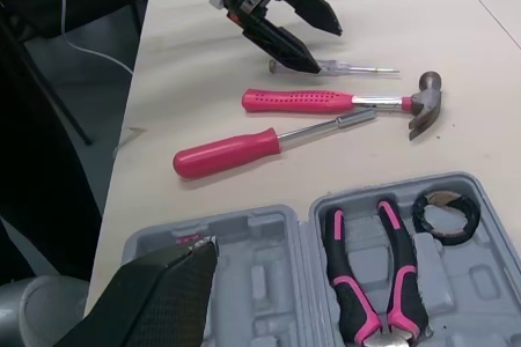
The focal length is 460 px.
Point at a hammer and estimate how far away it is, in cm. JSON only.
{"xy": [424, 105], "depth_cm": 38.1}
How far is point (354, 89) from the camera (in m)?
0.431
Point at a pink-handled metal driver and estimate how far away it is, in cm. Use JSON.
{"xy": [207, 159], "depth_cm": 36.8}
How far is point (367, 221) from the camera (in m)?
0.313
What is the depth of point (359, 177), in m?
0.354
